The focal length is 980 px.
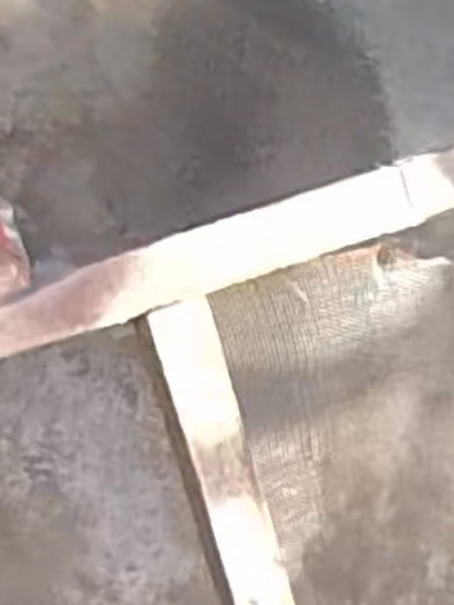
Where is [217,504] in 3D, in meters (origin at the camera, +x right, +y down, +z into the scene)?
(-0.006, 0.137, 0.664)

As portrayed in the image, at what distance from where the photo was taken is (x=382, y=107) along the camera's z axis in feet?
6.25

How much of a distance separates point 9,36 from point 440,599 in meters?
1.30

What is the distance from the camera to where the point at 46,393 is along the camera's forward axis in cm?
157.0

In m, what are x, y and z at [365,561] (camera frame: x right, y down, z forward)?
(0.212, 0.399, 1.514)

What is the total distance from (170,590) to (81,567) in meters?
0.14

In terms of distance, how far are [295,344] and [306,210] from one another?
0.10m

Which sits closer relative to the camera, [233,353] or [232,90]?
[233,353]

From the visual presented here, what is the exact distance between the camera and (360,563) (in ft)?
4.96

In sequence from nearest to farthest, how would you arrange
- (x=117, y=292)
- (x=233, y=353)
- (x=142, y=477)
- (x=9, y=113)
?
1. (x=117, y=292)
2. (x=233, y=353)
3. (x=142, y=477)
4. (x=9, y=113)

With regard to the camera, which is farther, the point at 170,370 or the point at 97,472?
the point at 97,472

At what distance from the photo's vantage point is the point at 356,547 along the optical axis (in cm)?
152.0

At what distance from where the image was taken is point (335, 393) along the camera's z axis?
72.7 cm

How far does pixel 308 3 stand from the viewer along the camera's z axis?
2.09m

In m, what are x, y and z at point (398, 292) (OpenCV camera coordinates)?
(0.131, -0.008, 0.763)

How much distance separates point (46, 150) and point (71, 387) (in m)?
0.49

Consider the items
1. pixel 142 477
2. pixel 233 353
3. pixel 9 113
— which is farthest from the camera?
pixel 9 113

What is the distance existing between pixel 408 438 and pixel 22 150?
869 mm

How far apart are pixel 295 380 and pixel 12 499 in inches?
35.03

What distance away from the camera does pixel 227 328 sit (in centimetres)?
72.0

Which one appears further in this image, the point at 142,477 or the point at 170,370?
the point at 142,477

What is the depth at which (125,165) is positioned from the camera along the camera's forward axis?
183.5 cm

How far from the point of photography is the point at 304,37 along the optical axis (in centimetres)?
202.1
